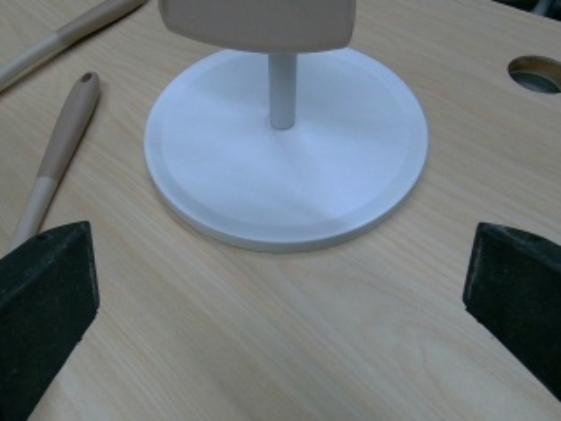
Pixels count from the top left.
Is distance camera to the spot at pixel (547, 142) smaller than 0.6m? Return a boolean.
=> true
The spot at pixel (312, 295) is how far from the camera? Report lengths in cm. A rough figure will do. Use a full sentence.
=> The camera sees the spot at pixel (312, 295) at a depth of 22cm.
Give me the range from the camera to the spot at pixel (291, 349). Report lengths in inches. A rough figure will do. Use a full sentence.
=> The depth of the spot at pixel (291, 349) is 8in.
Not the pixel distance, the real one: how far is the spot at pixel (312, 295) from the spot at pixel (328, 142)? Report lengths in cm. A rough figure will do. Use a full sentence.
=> From the spot at pixel (312, 295) to the spot at pixel (328, 142) it is 11cm.
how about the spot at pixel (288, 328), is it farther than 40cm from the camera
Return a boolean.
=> false
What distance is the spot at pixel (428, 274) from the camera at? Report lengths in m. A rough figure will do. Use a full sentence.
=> The spot at pixel (428, 274) sits 0.23m from the camera.
